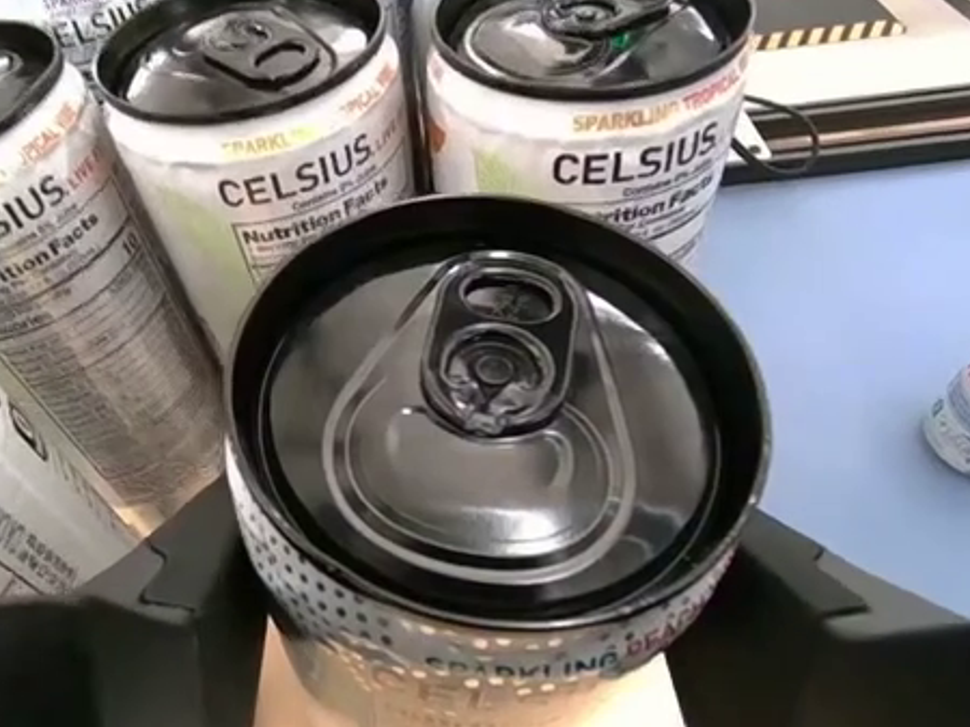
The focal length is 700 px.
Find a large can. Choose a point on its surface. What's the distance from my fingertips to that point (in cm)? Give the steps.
Where the fingertips would meet: at (467, 497), depth ≈ 10.9 cm
Large can: at (501, 423), depth ≈ 7.2 cm
Ahead = object depth - fingertip depth = 7.2 - 10.9 = -3.7 cm
Right of the fingertips ≈ 0.0 cm
Down from the fingertips ≈ -1.4 cm
Distance = √(ahead² + right² + down²) = √((-3.7)² + 0.0² + (-1.4)²) = 4.0 cm
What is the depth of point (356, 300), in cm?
8.5
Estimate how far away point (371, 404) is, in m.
0.075
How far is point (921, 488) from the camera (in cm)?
39.6
